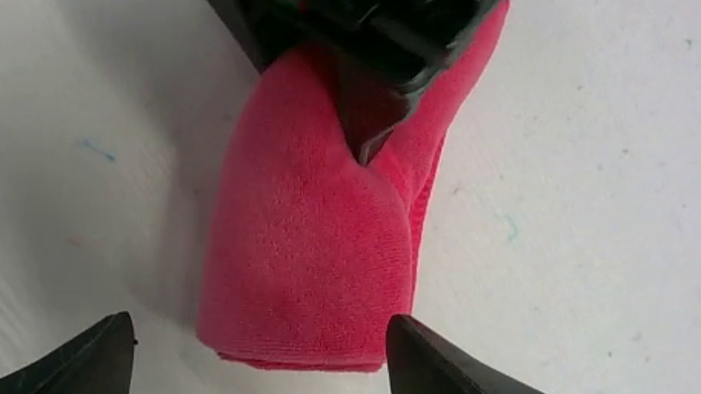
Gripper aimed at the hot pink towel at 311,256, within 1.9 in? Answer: Yep.
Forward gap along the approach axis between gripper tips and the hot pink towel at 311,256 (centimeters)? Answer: 4.3 cm.
